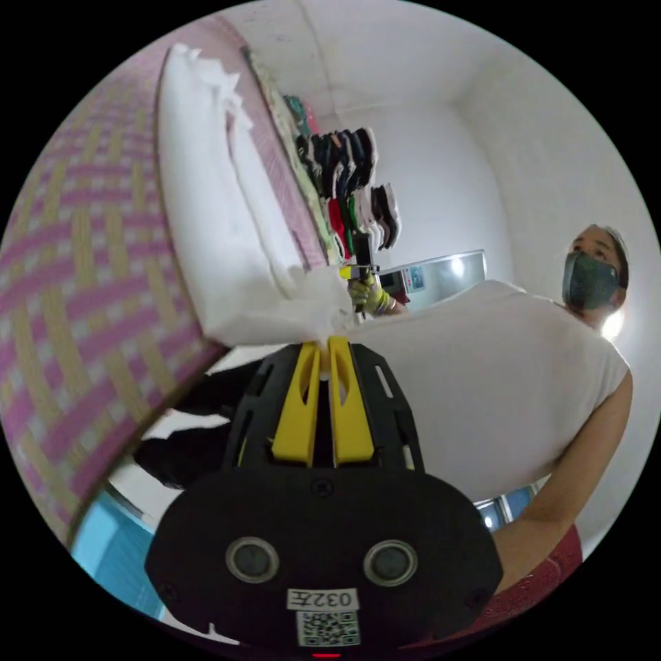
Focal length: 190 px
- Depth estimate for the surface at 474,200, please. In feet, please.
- 6.1ft
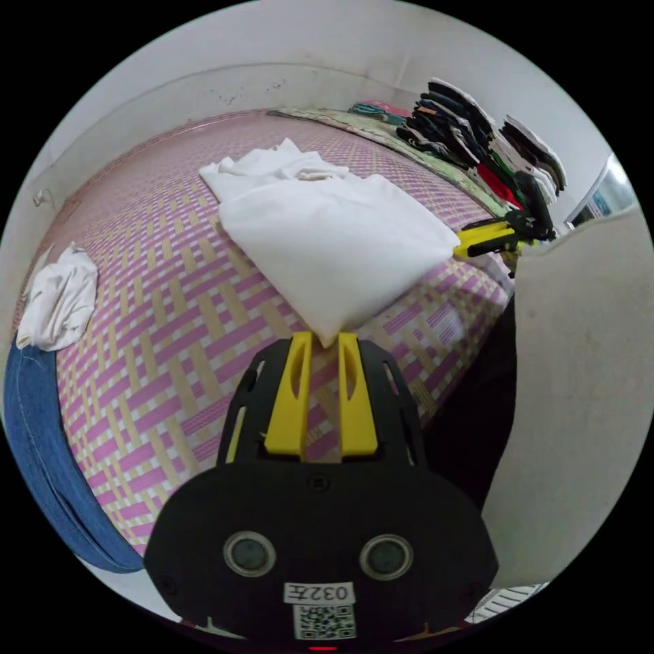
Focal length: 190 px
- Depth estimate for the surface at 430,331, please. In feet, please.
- 0.8ft
